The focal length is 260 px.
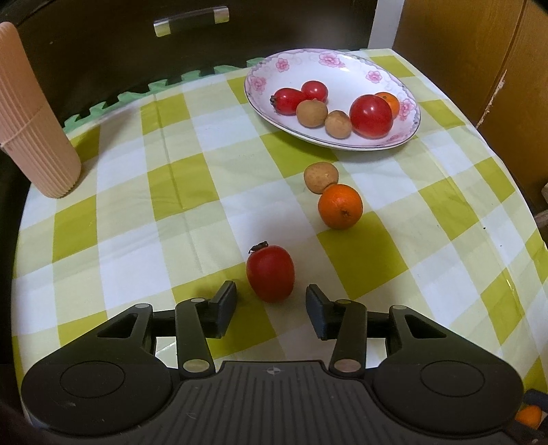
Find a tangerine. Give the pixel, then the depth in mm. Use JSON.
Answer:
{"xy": [339, 206], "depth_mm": 174}

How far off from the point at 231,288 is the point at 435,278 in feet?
0.52

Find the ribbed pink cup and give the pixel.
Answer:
(30, 119)

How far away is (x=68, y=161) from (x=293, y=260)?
234 mm

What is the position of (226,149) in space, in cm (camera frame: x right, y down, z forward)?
(-4.3, -7.6, 22.7)

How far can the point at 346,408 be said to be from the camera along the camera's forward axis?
46 mm

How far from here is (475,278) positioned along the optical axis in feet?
0.57

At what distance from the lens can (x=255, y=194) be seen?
0.21 meters

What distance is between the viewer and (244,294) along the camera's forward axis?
169mm

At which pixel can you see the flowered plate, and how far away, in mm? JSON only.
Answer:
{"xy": [346, 65], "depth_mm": 267}

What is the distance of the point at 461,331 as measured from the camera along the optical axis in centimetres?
15.4

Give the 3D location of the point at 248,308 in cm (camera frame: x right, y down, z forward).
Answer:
(-1.7, 5.1, 16.4)

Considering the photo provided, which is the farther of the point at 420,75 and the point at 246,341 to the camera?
the point at 420,75

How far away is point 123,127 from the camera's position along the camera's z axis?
24.3 centimetres

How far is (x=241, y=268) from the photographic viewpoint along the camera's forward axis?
0.18 m

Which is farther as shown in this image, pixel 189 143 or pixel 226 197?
pixel 189 143

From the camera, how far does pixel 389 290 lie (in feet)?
0.56

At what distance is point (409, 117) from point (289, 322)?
230 mm

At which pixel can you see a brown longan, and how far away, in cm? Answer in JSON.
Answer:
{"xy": [321, 177], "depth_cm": 19.2}

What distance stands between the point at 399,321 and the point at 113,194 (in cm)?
23.7

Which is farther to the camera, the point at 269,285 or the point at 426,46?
the point at 426,46

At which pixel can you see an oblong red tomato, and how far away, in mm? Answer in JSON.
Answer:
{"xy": [270, 272], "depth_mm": 142}
